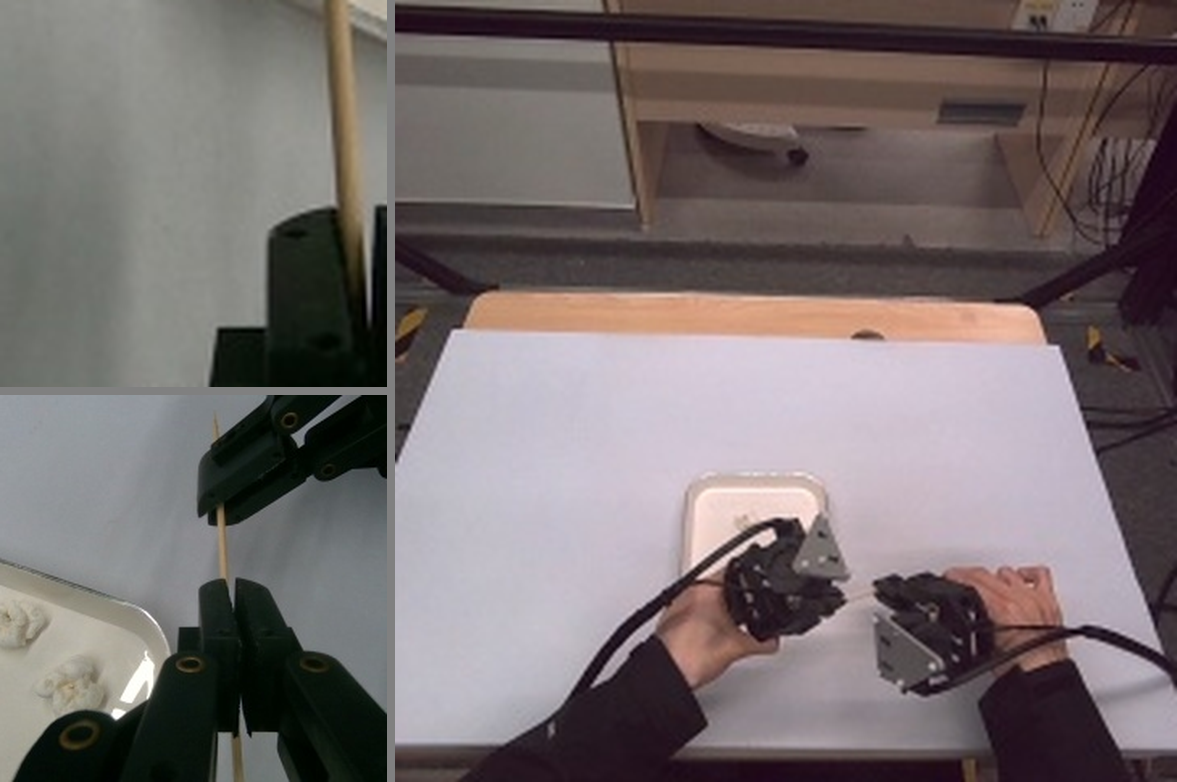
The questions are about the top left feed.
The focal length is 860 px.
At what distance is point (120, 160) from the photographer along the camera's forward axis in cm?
13.2

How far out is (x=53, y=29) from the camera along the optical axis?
124 mm

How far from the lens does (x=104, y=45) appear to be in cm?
13.0

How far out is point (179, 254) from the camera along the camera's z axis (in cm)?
13.9

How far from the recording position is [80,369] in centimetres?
12.6

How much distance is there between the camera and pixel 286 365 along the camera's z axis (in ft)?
0.228

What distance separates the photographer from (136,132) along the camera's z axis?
134 mm

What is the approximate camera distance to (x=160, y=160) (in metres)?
0.137
